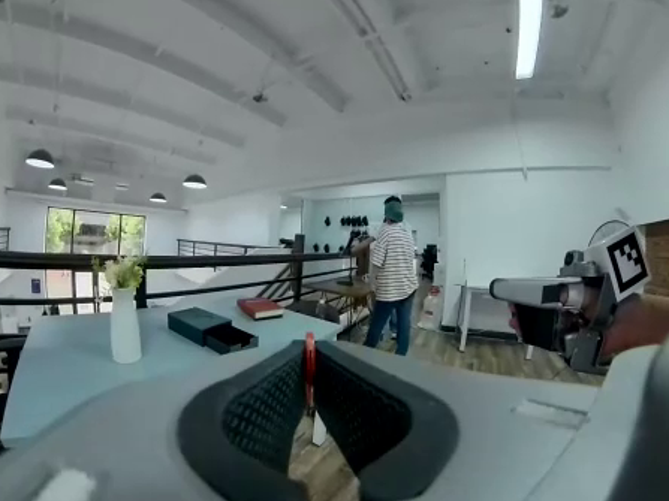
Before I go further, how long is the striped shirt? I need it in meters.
0.70
